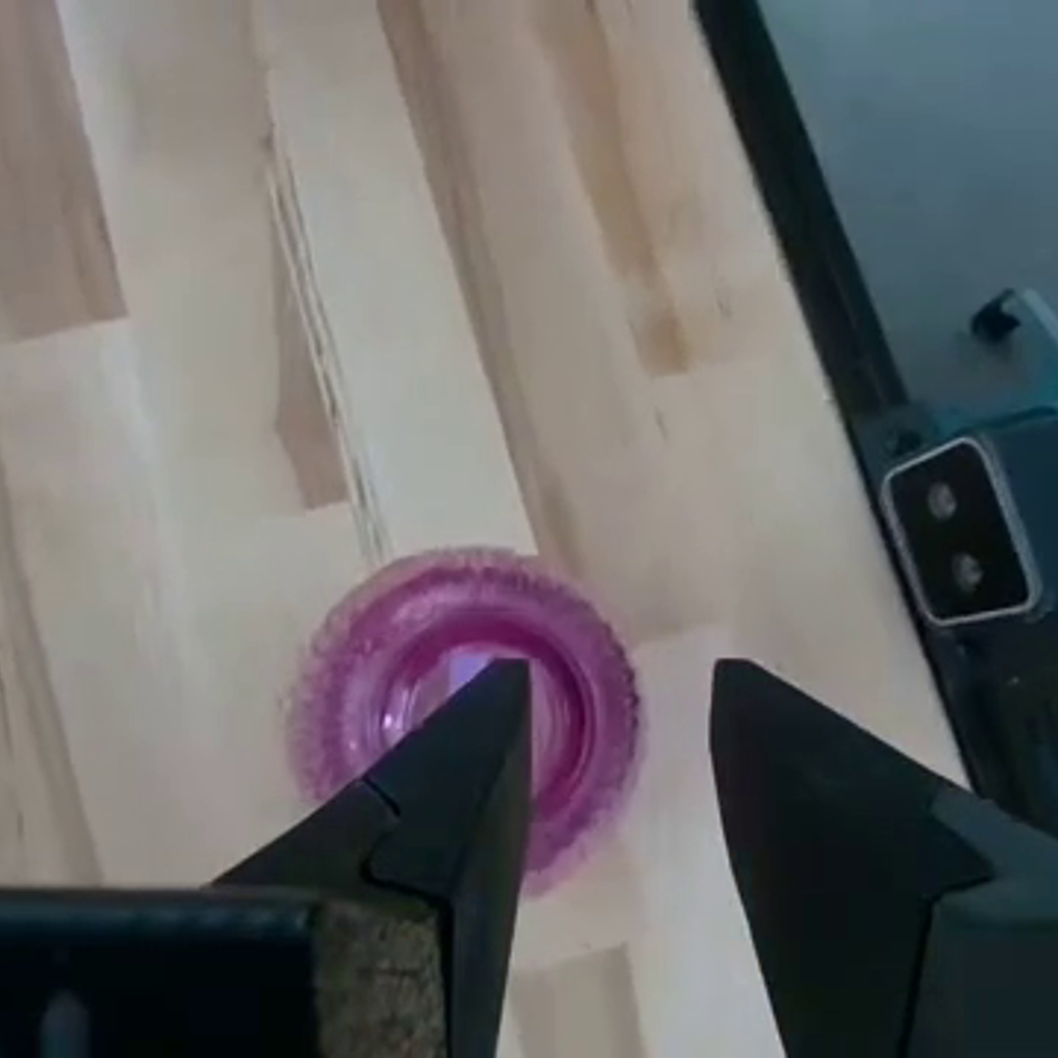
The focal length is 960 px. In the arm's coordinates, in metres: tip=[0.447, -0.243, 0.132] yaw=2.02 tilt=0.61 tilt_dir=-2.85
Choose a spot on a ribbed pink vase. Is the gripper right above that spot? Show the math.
Ribbed pink vase: at (454, 612)
Spot straight below the gripper: (593, 720)
Gap right in the image ≈ -0.020 m
Gap up in the image ≈ 0.015 m
Image right, in the arm's axes = (cos(yaw), sin(yaw)) = (cos(2.02), sin(2.02)) = (-0.434, 0.901)
Image up, in the arm's axes = (-sin(yaw), cos(yaw)) = (-0.901, -0.434)
Move = gap right · image right + gap up · image up = -0.020 · (-0.434, 0.901) + 0.015 · (-0.901, -0.434) = (-0.005, -0.025) m
Target = tip + move = (0.447, -0.243) + (-0.005, -0.025) = (0.442, -0.268) m
Length of the move = √((-0.005)² + (-0.025)²) = 0.025 m
Lined up (within 0.02 m)? 0.025 ≥ 0.02, so no
